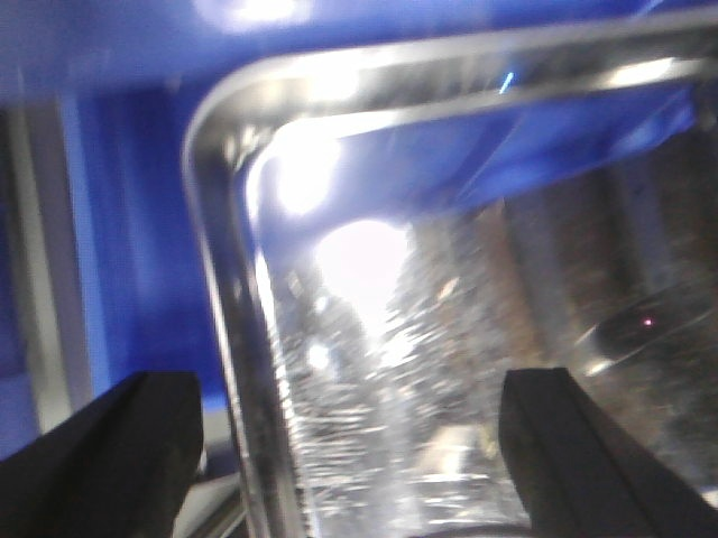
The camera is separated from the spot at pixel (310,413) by 19.3cm.
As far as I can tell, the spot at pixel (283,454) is 18.3cm from the camera.
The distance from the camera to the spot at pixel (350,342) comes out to 20.2cm.
